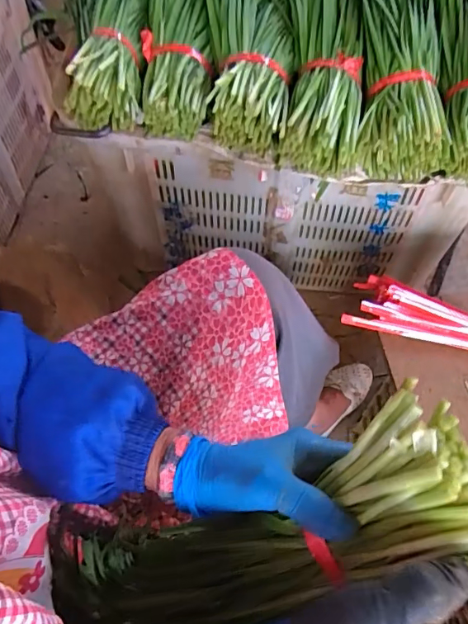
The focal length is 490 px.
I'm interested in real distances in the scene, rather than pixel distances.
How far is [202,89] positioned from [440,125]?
0.971ft

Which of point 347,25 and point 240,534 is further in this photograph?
point 347,25

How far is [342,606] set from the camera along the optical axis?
0.660ft

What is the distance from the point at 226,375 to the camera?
19.35 inches

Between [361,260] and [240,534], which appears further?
[361,260]

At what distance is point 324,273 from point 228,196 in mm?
254

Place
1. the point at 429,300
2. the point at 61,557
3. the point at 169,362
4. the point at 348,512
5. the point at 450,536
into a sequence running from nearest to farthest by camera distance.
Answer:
the point at 450,536
the point at 348,512
the point at 61,557
the point at 169,362
the point at 429,300

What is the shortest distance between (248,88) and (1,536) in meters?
0.570

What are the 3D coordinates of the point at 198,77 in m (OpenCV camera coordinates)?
(-0.040, -0.276, 0.684)

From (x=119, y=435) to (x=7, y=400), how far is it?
0.074 meters

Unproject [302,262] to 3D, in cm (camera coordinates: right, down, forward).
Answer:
(12.8, -7.6, 91.2)

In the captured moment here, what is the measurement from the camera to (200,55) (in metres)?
0.701

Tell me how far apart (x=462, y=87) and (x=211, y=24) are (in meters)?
0.325

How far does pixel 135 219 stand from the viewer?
0.899 m

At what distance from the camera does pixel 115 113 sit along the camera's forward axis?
0.700 m

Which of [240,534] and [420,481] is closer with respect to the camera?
[420,481]

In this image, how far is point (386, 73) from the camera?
655 mm

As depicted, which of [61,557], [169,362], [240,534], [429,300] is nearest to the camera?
[240,534]

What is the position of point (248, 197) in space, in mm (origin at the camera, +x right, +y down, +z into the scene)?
(27, -161, 803)

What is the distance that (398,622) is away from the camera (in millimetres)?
184

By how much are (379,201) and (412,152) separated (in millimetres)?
156

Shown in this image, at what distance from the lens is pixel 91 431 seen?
0.302m

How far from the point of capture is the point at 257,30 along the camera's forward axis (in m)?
0.701
